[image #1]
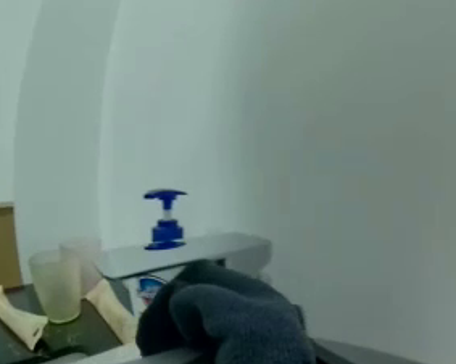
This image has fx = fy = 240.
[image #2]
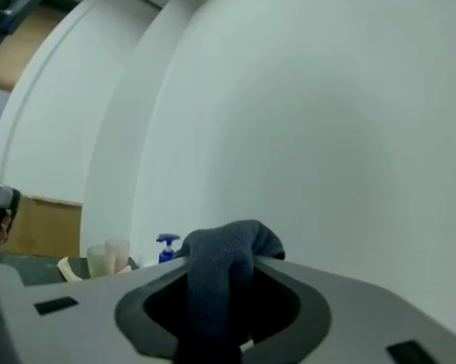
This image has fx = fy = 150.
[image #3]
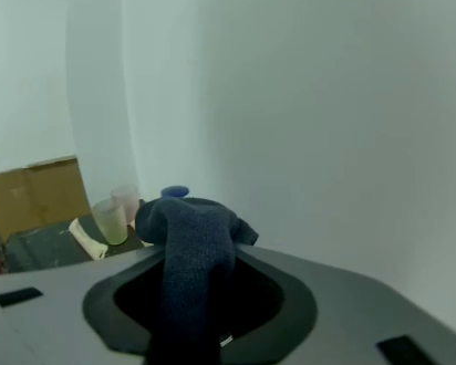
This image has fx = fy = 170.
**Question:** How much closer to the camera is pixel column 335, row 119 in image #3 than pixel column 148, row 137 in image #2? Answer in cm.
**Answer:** 48.8 cm.

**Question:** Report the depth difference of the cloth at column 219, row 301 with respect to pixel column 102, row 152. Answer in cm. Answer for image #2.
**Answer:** Approximately -42.3 cm.

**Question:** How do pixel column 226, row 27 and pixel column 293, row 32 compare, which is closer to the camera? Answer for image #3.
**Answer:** Pixel column 293, row 32.

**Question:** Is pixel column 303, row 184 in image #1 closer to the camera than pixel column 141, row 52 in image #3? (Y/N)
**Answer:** Y.

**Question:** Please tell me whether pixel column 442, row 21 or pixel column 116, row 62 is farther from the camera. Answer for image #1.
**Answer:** Pixel column 116, row 62.

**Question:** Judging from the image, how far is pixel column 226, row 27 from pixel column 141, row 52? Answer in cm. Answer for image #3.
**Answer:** Approximately 30.7 cm.

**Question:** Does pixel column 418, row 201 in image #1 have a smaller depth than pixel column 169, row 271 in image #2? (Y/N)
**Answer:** N.

